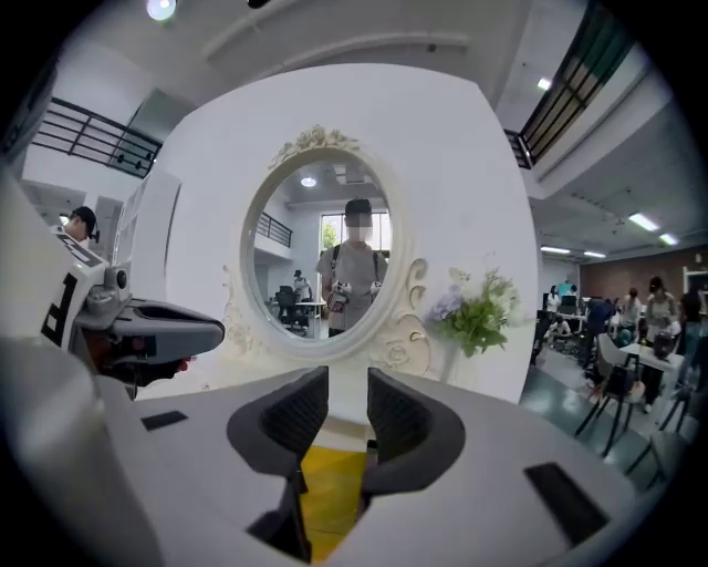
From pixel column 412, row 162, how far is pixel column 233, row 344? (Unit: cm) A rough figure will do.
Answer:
Roughly 78 cm.
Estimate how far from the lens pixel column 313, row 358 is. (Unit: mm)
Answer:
It's roughly 416 mm from the lens.
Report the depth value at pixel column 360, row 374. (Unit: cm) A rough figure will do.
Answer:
Looks like 40 cm.
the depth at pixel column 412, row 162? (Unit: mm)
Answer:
About 382 mm.
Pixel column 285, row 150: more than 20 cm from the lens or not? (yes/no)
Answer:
yes
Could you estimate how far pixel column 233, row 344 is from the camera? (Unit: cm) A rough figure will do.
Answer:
Pixel column 233, row 344 sits about 48 cm away.
